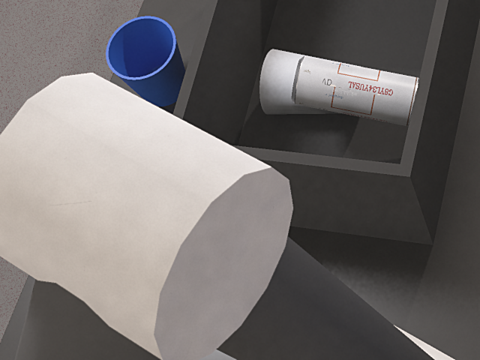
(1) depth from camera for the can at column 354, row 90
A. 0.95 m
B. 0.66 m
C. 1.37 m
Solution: C. 1.37 m
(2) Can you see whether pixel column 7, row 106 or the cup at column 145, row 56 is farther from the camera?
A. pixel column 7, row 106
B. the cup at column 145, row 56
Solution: A. pixel column 7, row 106
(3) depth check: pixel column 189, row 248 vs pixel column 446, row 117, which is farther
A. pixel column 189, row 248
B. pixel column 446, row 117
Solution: B. pixel column 446, row 117
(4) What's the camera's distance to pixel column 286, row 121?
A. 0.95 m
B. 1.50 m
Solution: B. 1.50 m
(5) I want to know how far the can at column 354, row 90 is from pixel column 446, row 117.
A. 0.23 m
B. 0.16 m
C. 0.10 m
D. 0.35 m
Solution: C. 0.10 m
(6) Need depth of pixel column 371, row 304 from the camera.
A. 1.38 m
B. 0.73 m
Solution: A. 1.38 m
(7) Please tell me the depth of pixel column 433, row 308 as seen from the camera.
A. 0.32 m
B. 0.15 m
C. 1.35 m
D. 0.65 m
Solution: C. 1.35 m
